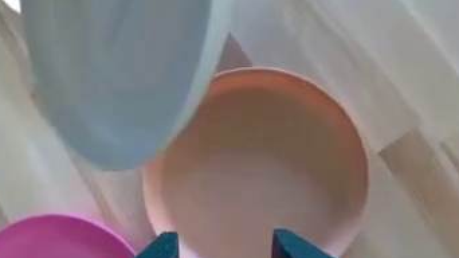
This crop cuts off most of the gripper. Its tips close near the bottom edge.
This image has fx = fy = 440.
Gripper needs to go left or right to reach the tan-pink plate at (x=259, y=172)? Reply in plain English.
Right for the tan-pink plate at (x=259, y=172).
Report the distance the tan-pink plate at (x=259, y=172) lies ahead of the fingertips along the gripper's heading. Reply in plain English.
0.259 metres forward.
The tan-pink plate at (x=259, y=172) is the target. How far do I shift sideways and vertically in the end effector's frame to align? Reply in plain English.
You'd move 0.054 metres right and 0.074 metres down.
